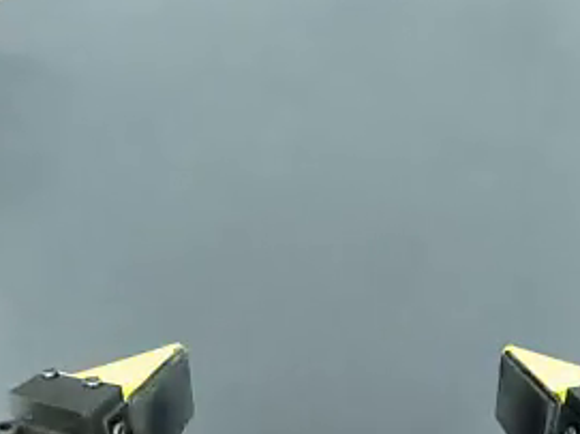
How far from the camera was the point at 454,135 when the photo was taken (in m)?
0.314

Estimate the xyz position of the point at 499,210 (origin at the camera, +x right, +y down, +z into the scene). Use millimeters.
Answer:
(143, -4, 287)

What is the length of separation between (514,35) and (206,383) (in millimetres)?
376

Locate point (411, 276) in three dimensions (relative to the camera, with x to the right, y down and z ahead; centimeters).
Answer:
(7.7, 3.8, 27.9)

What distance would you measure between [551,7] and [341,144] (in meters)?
0.265

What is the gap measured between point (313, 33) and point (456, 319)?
26.5cm

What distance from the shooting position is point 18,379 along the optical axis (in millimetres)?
288

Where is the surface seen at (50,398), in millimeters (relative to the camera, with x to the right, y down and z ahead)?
(-46, 34, 73)

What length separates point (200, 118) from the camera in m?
0.353

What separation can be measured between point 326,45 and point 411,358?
0.258m

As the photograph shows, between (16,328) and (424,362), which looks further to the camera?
(16,328)

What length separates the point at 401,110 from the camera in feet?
1.080

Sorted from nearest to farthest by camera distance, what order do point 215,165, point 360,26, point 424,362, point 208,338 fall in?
point 424,362, point 208,338, point 215,165, point 360,26

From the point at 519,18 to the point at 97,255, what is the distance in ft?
1.365

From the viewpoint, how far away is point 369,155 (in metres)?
0.318

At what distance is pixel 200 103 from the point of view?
0.360 m

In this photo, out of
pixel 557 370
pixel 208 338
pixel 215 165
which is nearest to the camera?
pixel 557 370

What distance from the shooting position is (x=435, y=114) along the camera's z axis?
1.062 ft

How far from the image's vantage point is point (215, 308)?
0.951 feet

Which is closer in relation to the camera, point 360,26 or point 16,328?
point 16,328

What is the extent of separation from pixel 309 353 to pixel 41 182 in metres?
0.269

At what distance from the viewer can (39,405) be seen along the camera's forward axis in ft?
0.231
